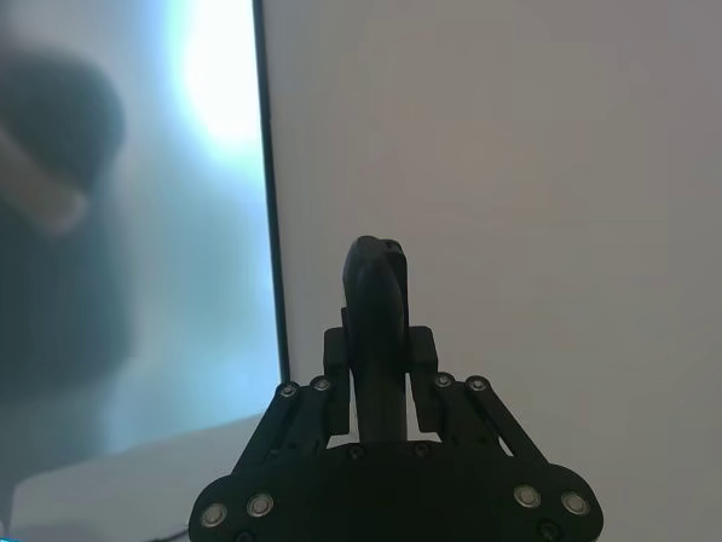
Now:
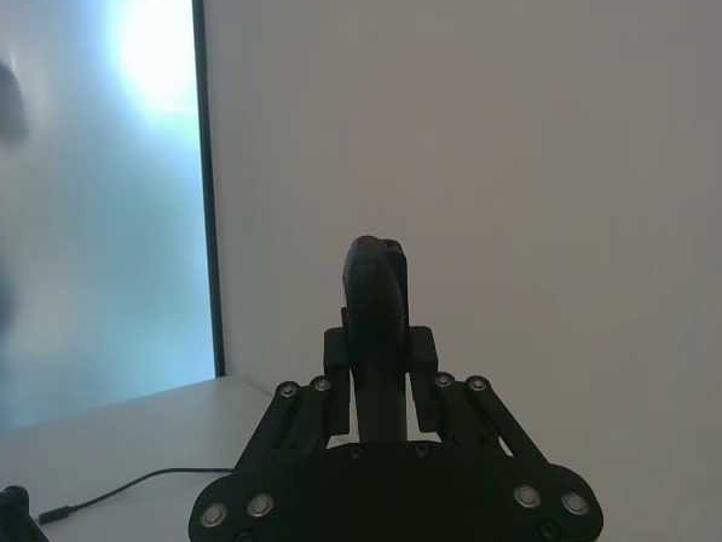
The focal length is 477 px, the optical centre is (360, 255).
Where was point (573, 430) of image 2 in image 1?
[661, 491]
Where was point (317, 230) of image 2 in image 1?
hidden
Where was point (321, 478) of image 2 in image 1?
on the gripper
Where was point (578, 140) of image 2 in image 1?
[656, 195]
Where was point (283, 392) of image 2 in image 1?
on the gripper
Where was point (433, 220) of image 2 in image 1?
[502, 268]
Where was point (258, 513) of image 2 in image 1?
on the gripper
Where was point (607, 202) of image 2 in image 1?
[690, 259]
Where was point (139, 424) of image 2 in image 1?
[215, 458]
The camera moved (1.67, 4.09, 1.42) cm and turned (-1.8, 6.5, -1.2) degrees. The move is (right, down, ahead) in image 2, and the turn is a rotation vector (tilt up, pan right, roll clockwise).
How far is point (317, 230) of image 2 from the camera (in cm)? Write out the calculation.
In image 1: hidden, so can't triangulate
Depth ≈ 74.7 cm
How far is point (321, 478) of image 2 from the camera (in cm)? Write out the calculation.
In image 1: it moves with the camera, so can't triangulate
Depth ≈ 10.9 cm
